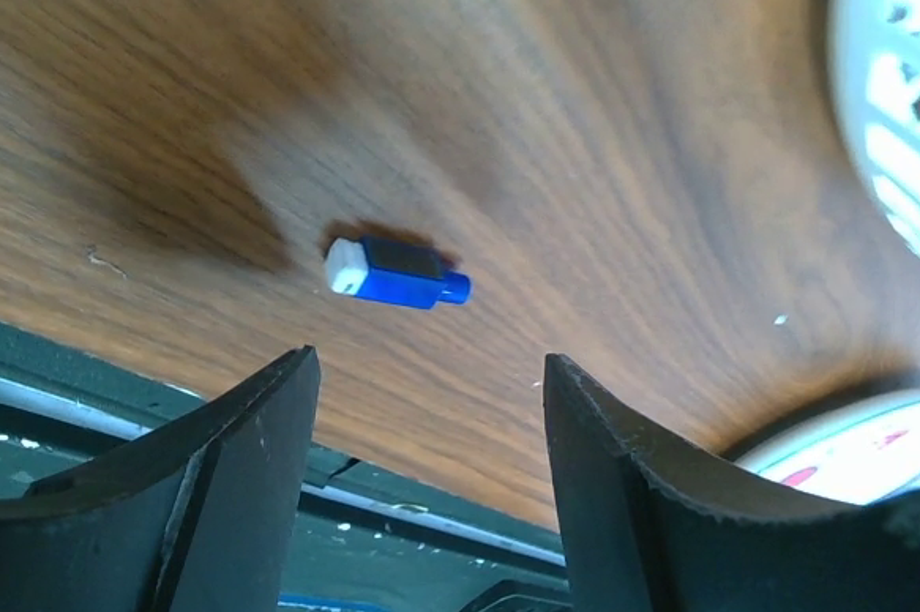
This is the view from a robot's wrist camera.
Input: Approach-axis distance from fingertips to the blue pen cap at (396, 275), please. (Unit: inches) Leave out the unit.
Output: 0.8
